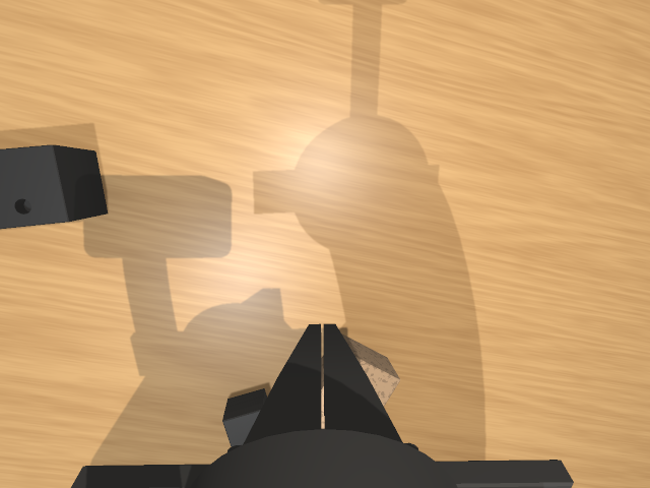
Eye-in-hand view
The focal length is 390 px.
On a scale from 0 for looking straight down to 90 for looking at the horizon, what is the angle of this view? 11 deg.
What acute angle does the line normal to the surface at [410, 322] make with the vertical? 0 deg.
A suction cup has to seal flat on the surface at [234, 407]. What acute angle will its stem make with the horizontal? 0 deg.
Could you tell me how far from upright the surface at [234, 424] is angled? 89 deg.
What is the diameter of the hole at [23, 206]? 0.009 meters.
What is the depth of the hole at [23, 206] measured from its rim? 0.008 meters.
